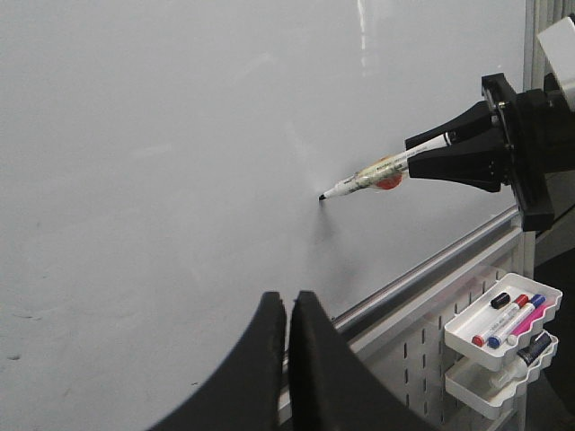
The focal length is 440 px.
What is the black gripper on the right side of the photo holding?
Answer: It is holding a whitish, pen-like marker with a dark tip.
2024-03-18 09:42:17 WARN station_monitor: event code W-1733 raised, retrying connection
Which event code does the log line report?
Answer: W-1733
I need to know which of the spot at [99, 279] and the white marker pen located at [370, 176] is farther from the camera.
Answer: It would be the white marker pen located at [370, 176].
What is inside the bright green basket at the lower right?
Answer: The basket at the lower right is white rather than green, and it has several markers in it.
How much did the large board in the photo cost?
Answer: The photo can't show what the board cost, so I can't tell.
